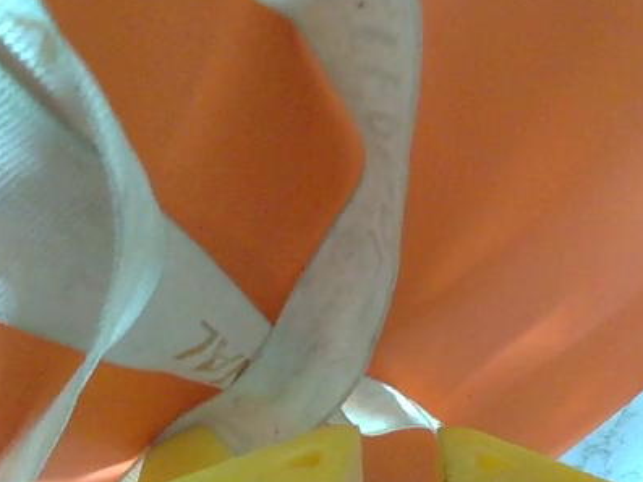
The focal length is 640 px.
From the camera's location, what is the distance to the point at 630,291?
0.586ft

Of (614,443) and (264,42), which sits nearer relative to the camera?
(264,42)

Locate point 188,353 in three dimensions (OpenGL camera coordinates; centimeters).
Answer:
(-2.5, -2.2, -12.5)

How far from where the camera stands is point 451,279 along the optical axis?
14.9cm

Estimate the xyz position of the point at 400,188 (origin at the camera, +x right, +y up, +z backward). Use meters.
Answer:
(0.015, 0.010, -0.120)

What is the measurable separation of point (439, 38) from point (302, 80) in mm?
25

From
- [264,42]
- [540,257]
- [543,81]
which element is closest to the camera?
[264,42]

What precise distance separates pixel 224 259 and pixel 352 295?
0.025 meters

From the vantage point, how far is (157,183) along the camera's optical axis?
109 mm

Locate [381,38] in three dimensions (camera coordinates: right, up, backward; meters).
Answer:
(0.010, 0.034, -0.106)

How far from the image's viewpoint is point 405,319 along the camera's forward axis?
0.150 meters

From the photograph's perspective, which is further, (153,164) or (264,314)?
(264,314)

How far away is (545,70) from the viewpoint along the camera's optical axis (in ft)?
0.400

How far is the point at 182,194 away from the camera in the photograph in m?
0.111

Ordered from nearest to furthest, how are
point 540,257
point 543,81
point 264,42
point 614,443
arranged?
point 264,42, point 543,81, point 540,257, point 614,443

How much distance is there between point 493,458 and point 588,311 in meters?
0.114

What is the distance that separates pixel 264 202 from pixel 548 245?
0.247ft

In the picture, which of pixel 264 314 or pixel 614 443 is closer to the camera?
pixel 264 314

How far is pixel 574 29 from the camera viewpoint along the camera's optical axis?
11.9 centimetres

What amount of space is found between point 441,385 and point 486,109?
0.081 m

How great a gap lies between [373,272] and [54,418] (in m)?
0.067

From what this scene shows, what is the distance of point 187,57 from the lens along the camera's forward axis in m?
0.100

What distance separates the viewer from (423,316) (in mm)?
152
